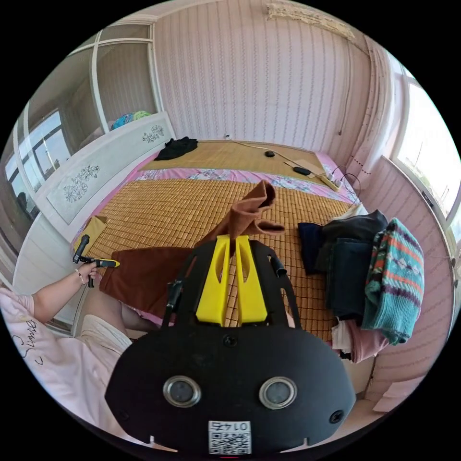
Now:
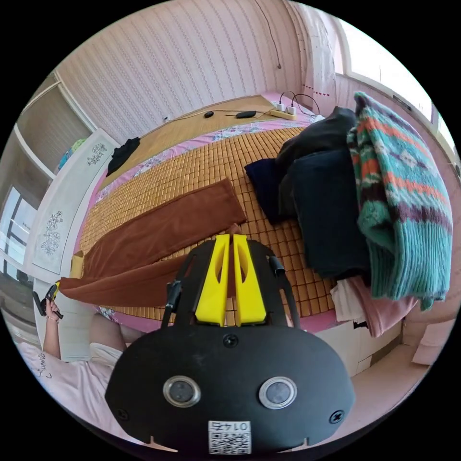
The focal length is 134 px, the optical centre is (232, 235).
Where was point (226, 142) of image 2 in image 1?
[283, 191]
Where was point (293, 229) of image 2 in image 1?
[319, 281]
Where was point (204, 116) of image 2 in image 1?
[265, 154]
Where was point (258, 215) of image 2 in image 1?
[298, 264]
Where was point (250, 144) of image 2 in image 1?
[302, 203]
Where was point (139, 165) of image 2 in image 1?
[196, 170]
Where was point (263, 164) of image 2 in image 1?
[313, 229]
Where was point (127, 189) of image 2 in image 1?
[180, 187]
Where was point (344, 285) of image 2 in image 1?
[343, 324]
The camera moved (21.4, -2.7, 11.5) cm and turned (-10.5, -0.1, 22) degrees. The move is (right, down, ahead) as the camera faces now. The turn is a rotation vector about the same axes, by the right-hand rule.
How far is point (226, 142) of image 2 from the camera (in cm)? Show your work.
In image 1: (283, 191)
Lens distortion: too large to triangulate
Depth ≈ 65.4 cm
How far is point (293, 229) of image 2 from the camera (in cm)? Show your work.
In image 1: (319, 281)
Lens distortion: too large to triangulate
Depth ≈ 37.7 cm
